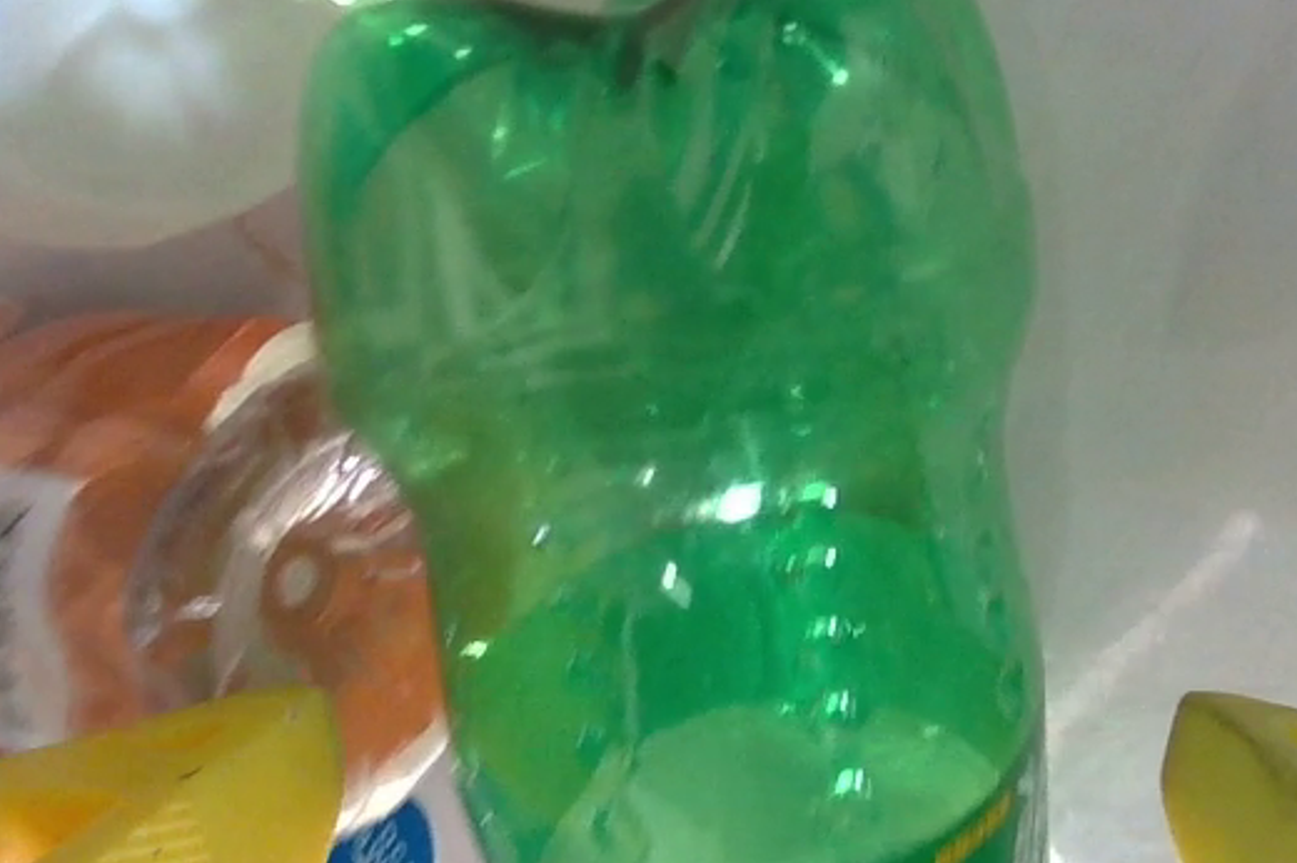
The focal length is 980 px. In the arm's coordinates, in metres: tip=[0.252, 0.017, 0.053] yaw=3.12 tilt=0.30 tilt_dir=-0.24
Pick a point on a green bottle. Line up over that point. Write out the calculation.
Green bottle: at (672, 263)
Where the gripper would land: (754, 739)
Gap right in the image ≈ -0.006 m
Gap up in the image ≈ 0.047 m
Image right, in the arm's axes = (cos(yaw), sin(yaw)) = (cos(3.12), sin(3.12)) = (-1.000, 0.022)
Image up, in the arm's axes = (-sin(yaw), cos(yaw)) = (-0.022, -1.000)
Move = gap right · image right + gap up · image up = -0.006 · (-1.000, 0.022) + 0.047 · (-0.022, -1.000) = (0.005, -0.047) m
Goal = tip + move = (0.252, 0.017) + (0.005, -0.047) = (0.257, -0.030) m
Length of the move = √(0.005² + (-0.047)²) = 0.047 m
Lined up to begin with (within 0.02 m)? 0.047 ≥ 0.02, so no
